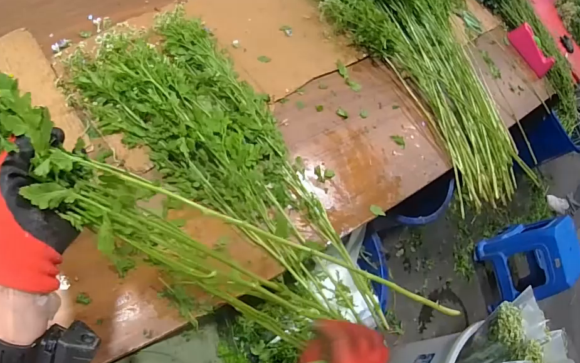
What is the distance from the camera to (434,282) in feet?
5.476

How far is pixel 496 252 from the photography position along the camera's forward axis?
165.6cm

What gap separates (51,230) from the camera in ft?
0.769

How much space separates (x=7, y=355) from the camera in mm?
200

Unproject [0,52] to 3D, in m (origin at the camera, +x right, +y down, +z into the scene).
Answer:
(-0.488, -0.259, 0.519)

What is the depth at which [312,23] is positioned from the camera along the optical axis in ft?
2.620

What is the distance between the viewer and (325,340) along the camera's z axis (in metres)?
0.364

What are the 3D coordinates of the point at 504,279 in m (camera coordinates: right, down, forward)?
(1.099, 0.414, 1.663)

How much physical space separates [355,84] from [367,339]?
56.1cm

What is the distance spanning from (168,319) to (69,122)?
1.120 feet

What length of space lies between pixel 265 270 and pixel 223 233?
0.085 metres

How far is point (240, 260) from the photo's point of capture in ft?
1.843

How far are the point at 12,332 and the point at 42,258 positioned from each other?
0.063 meters

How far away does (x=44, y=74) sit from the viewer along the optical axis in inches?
21.01

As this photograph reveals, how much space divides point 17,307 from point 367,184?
60.1 cm

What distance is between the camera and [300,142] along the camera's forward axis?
2.231 feet

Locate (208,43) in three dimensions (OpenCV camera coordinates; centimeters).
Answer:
(-12.6, -23.9, 62.2)
